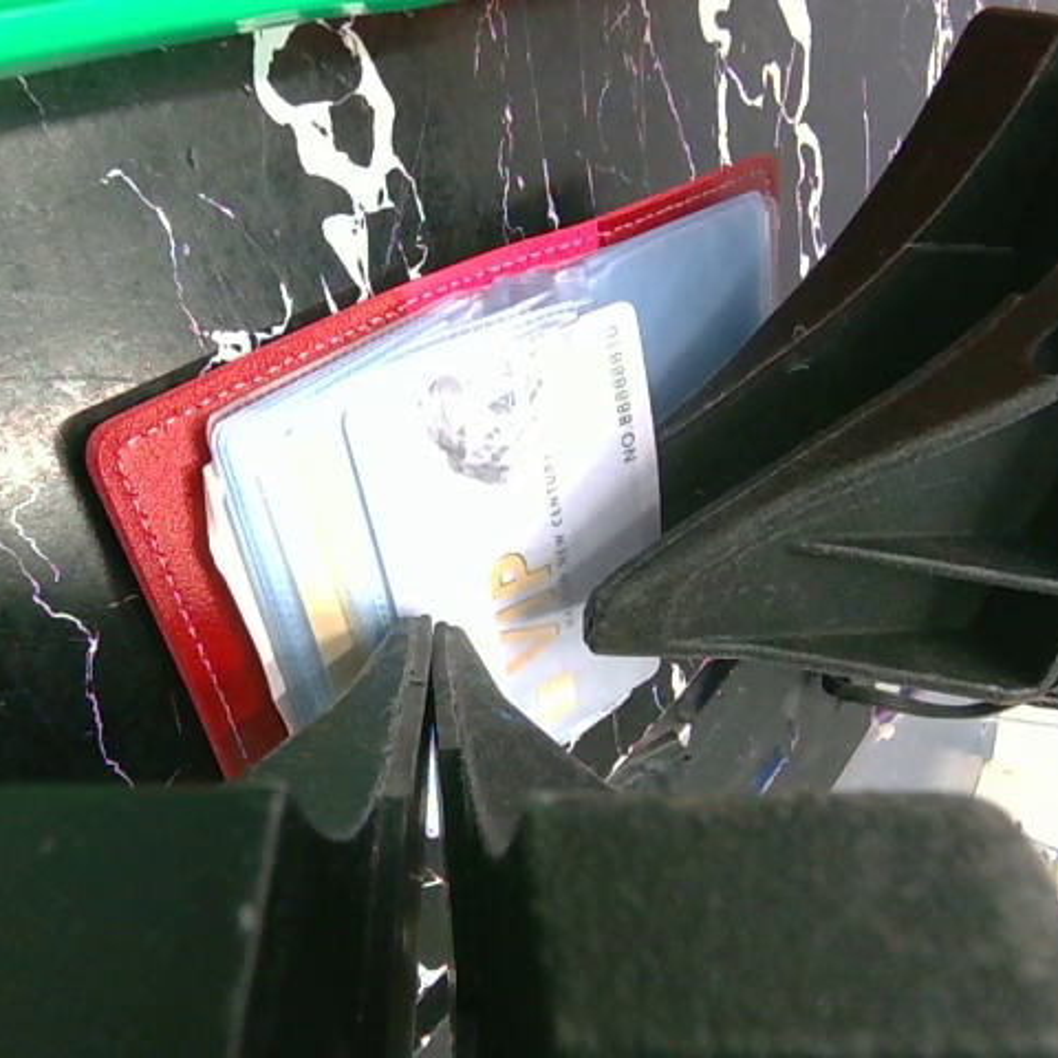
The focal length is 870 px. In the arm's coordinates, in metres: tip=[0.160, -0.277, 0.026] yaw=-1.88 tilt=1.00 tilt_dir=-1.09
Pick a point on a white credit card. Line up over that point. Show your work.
White credit card: at (523, 505)
Going straight down, the gripper lands at: (374, 623)
Gap right in the picture: about 0.014 m
Gap up in the picture: about 0.023 m
Picture right, in the arm's axes = (cos(yaw), sin(yaw)) = (cos(-1.88), sin(-1.88)) = (-0.304, -0.953)
Picture up, in the arm's axes = (-sin(yaw), cos(yaw)) = (0.953, -0.304)
Move = gap right * picture right + gap up * picture up = 0.014 * (-0.304, -0.953) + 0.023 * (0.953, -0.304) = (0.018, -0.020) m
Goal = tip + move = (0.160, -0.277) + (0.018, -0.020) = (0.178, -0.297) m
Distance to move = sqrt(0.018^2 + (-0.020)^2) = 0.027 m
Lined up to begin with (within 0.02 m)? 0.027 >= 0.02, so no
